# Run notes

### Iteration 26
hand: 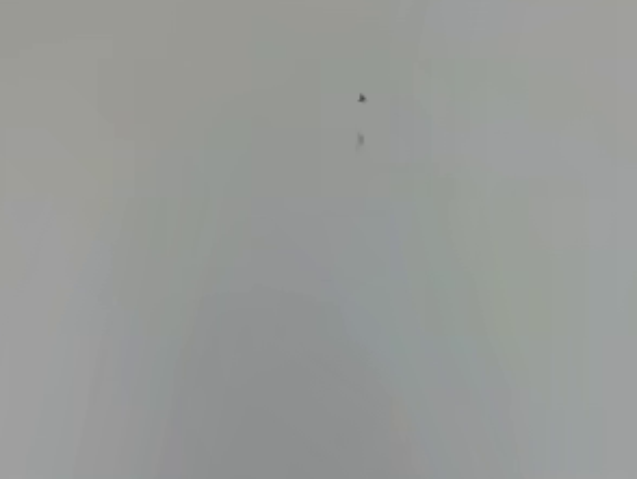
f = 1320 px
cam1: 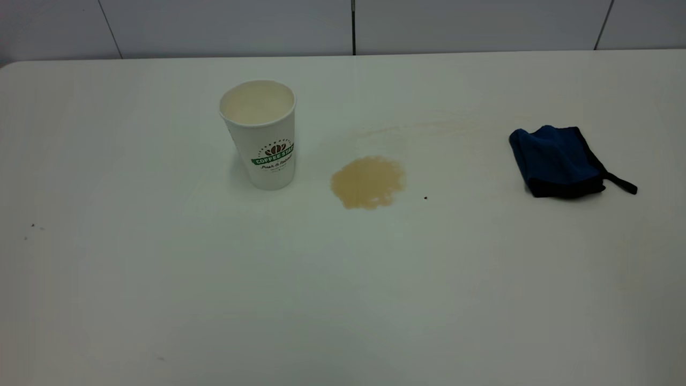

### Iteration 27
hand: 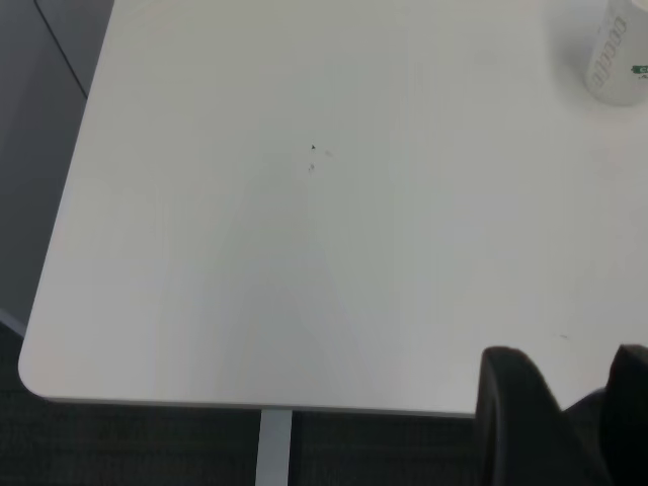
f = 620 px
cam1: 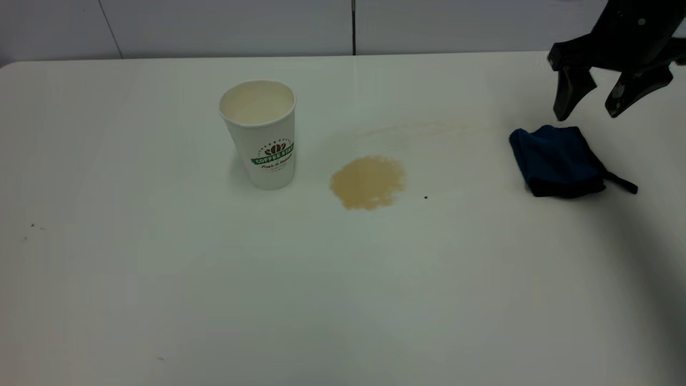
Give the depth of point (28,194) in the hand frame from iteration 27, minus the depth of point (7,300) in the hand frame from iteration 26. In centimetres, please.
42.2 cm
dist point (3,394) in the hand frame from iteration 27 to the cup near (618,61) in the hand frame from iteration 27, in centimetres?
129.6 cm
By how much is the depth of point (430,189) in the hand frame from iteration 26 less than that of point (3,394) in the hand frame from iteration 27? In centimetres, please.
76.4 cm
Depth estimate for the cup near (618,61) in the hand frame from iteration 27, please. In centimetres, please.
54.9 cm
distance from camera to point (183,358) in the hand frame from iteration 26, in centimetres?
51.8 cm
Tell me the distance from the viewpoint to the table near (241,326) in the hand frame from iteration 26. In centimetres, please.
52.3 cm
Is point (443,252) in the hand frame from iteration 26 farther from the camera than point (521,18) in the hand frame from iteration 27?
nope
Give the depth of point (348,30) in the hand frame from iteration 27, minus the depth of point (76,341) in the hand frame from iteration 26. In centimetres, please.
10.7 cm
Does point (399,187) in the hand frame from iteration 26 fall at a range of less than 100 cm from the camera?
yep
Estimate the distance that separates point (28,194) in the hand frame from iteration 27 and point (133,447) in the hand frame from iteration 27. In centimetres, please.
57.0 cm
